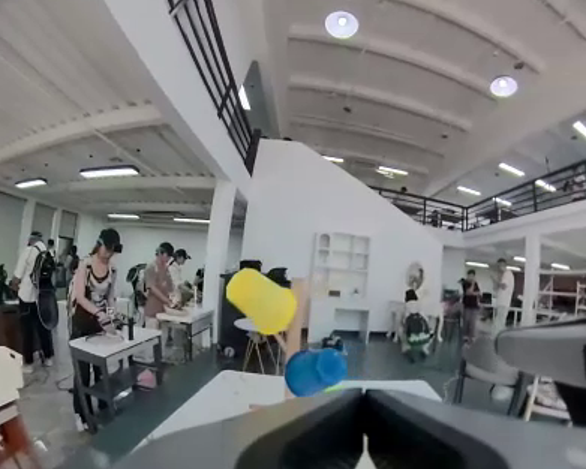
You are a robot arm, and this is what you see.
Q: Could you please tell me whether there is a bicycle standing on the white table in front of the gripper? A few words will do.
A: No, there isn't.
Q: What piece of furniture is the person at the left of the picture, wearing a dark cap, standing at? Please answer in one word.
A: Table
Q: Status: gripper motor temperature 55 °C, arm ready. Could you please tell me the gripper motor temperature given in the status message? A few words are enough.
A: 55 °C
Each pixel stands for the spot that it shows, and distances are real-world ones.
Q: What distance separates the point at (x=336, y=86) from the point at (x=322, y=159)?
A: 2.78 metres.
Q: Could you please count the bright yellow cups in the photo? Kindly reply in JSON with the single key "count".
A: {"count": 1}
